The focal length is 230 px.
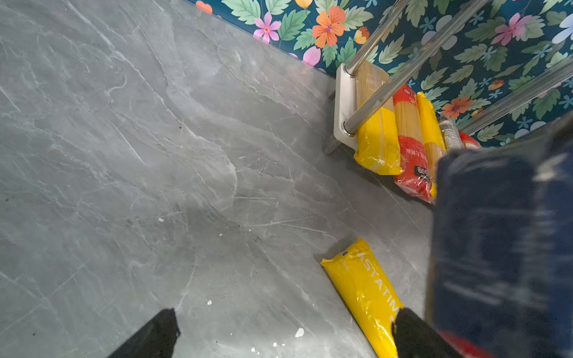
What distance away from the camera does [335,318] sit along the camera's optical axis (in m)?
0.317

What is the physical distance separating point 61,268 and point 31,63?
230 mm

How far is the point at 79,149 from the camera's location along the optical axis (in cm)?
26.1

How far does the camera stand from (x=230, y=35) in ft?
1.528

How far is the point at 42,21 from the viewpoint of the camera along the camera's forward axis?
30.5 cm

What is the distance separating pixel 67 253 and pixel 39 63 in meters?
0.220

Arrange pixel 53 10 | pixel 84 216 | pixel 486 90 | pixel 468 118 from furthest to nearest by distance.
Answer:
pixel 468 118
pixel 486 90
pixel 53 10
pixel 84 216

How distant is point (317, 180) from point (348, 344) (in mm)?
237

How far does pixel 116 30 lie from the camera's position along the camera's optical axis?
0.349 meters

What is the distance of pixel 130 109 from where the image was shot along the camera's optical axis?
307 mm

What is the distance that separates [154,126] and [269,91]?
0.218 metres

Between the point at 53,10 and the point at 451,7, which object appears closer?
the point at 53,10

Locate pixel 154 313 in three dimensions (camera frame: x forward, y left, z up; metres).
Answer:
(0.228, 0.131, -0.126)

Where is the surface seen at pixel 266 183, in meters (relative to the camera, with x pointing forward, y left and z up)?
(0.357, 0.031, -0.007)

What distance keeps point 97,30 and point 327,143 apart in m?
0.381

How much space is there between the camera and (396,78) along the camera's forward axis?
319 mm

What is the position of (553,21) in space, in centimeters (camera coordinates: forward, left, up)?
(53.4, -61.3, 33.7)

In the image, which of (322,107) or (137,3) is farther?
(322,107)

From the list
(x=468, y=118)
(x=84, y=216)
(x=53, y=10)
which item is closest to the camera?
(x=84, y=216)

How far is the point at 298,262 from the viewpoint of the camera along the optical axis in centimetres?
32.6

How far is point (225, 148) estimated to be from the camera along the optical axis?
35.0 cm

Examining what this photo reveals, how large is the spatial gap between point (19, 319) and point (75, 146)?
160 mm
